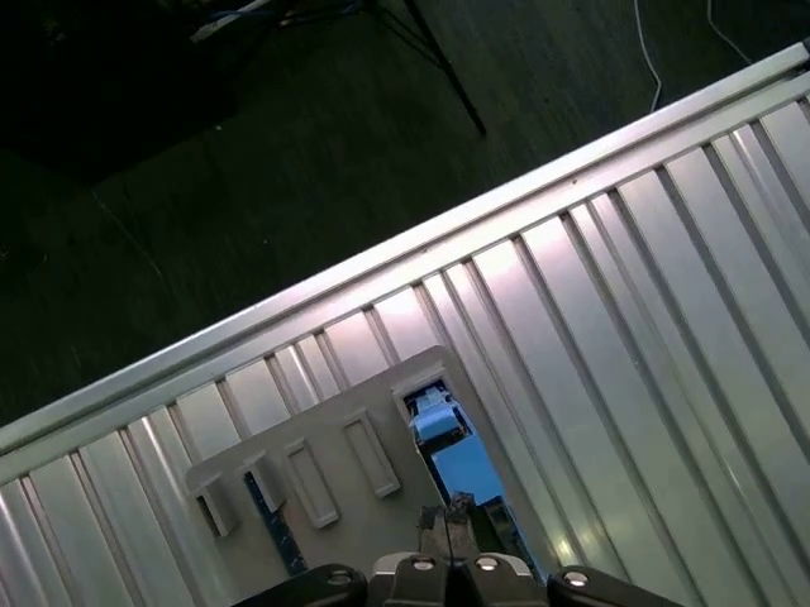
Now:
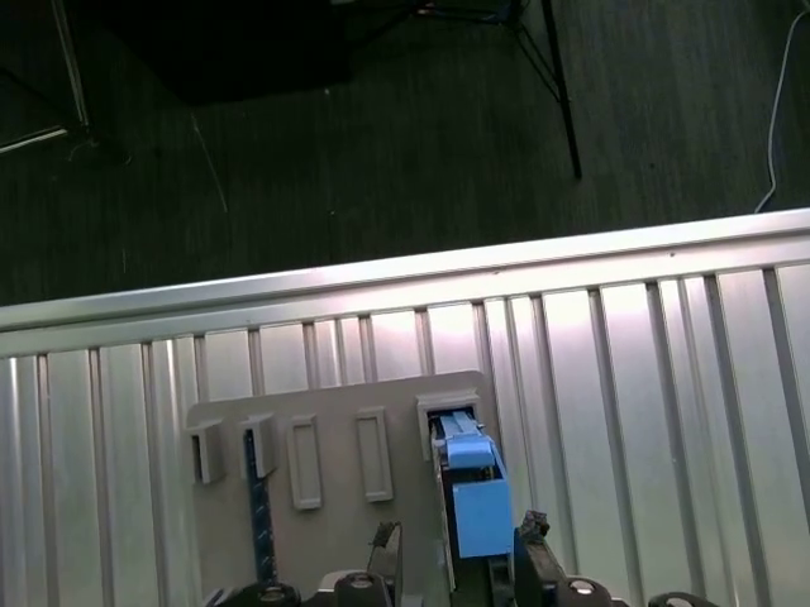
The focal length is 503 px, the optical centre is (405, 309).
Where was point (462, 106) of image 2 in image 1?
[353, 101]
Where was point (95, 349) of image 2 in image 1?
[75, 452]
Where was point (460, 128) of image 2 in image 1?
[358, 122]
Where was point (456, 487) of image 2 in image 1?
[434, 456]
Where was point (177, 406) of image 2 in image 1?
[174, 476]
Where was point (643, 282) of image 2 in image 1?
[556, 215]
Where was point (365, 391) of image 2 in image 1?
[342, 400]
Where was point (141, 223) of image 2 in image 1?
[80, 314]
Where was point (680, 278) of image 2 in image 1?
[587, 201]
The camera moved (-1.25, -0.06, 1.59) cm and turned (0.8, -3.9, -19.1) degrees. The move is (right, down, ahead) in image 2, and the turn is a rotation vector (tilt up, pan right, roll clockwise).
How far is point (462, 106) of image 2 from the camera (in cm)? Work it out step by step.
Same point in image 1: (353, 101)
Lens distortion: small
Without the rotation = (353, 101) rotated by (-0.8, 3.9, 19.1) degrees = (456, 109)
Disparity in x = 456 - 462 = -6 px, too small to triangulate
Depth by eye ~ 117.4 cm
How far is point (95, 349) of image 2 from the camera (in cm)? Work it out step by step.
Same point in image 1: (75, 452)
Lens distortion: small
Without the rotation = (75, 452) rotated by (-0.8, 3.9, 19.1) degrees = (93, 347)
Disparity in x = 93 - 95 = -2 px, too small to triangulate
Depth by eye ~ 35.4 cm
